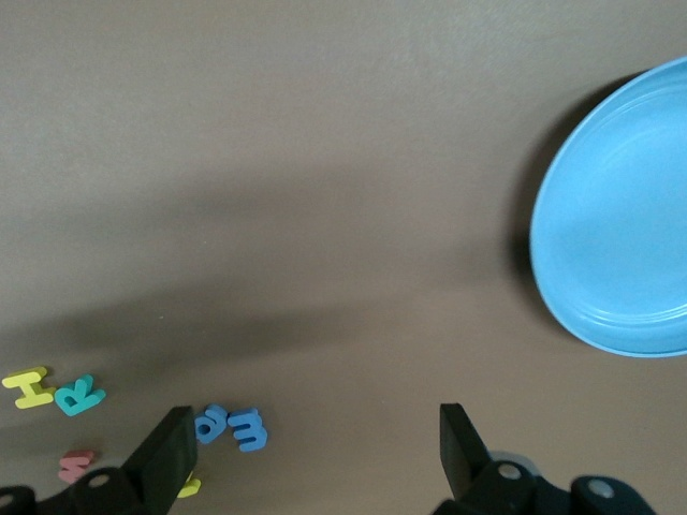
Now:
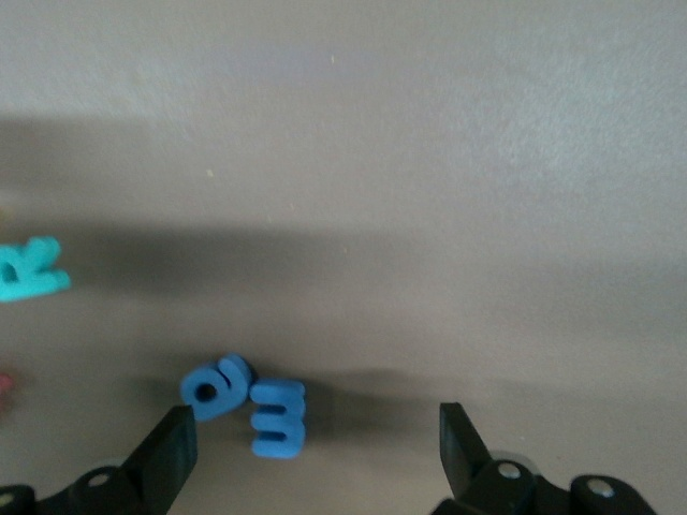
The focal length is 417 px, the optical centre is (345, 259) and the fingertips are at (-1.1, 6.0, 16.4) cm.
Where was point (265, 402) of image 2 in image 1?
[238, 424]
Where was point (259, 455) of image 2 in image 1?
[245, 451]
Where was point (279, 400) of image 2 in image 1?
[245, 421]
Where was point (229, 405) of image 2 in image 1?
[218, 432]
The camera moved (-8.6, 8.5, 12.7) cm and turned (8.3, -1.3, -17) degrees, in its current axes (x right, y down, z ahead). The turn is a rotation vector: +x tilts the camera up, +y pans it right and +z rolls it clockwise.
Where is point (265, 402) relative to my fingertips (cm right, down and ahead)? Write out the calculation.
Same point in image 1: (238, 424)
Lens distortion: small
With the camera's turn undone = (238, 424) rotated by (-8.3, 1.3, 17) degrees = (186, 455)
Disparity in x = 186 - 265 = -79 px
Pixels from centre = 186 - 345 = -159 px
Depth = (focal length × move right - pixels from centre × move ahead) / disparity = (417 × (-8.6) - (-159) × 12.7) / (-79) = (-3586.2 - (-2019.3)) / (-79) = -1566.9 / (-79) = 19.8 cm
Right of the camera = (x - centre x) × depth / focal length = (265 - 345) × 19.8 / 417 = -3.8 cm
Down from the camera = (y - centre y) × depth / focal length = (402 - 259) × 19.8 / 417 = 6.8 cm
From the fingertips = (right, down, depth) - fingertips = (-3.8, 6.8, 19.8) - (-1.1, 6.0, 16.4) = (-2.7, 0.8, 3.4) cm
Between the fingers? no
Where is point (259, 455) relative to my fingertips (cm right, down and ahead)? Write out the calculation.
Same point in image 1: (245, 451)
Lens distortion: small
With the camera's turn undone = (245, 451) rotated by (-8.3, 1.3, 17) degrees = (183, 487)
Disparity in x = 183 - 259 = -76 px
Pixels from centre = 183 - 345 = -162 px
Depth = (focal length × move right - pixels from centre × move ahead) / disparity = (417 × (-8.6) - (-162) × 12.7) / (-76) = (-3586.2 - (-2057.4)) / (-76) = -1528.8 / (-76) = 20.1 cm
Right of the camera ≈ -4.2 cm
Down from the camera ≈ 9.6 cm
From the fingertips = (right, down, depth) - fingertips = (-4.2, 9.6, 20.1) - (-1.1, 6.0, 16.4) = (-3.1, 3.6, 3.7) cm
Between the fingers? no
